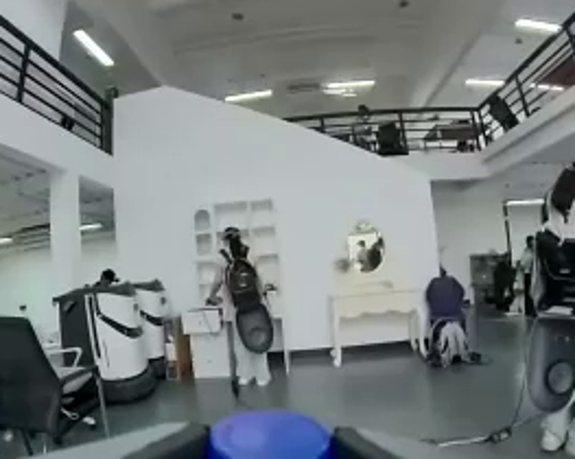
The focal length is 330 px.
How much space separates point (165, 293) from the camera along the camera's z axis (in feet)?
12.73

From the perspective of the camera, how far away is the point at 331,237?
392.1 centimetres

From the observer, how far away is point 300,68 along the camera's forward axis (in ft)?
26.56

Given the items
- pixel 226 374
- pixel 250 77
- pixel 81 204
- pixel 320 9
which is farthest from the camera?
pixel 250 77

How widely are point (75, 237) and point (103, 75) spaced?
513.9 centimetres

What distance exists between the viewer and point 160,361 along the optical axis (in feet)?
10.87

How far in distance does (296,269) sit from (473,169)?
12.948 ft

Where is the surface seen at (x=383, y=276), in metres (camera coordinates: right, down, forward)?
(1.152, 0.549, 3.862)

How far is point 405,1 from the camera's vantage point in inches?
234.78

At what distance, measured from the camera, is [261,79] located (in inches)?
330.19

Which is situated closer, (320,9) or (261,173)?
(261,173)

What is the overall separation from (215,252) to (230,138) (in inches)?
57.27

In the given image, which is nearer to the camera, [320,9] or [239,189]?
[239,189]

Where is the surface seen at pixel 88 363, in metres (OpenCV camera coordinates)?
(-1.774, 1.172, 2.513)

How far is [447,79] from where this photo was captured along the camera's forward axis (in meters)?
7.33

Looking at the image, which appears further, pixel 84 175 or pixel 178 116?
pixel 178 116

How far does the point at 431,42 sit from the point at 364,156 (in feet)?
16.25

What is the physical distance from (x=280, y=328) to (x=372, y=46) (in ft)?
22.63

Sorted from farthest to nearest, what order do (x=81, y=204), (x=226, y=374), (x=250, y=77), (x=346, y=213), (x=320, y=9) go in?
(x=250, y=77) > (x=320, y=9) > (x=81, y=204) > (x=346, y=213) > (x=226, y=374)

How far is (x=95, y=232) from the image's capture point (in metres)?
6.53

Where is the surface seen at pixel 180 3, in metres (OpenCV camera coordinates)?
(-1.981, -4.382, 5.628)

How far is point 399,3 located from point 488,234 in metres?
5.18

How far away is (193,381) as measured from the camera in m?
3.15
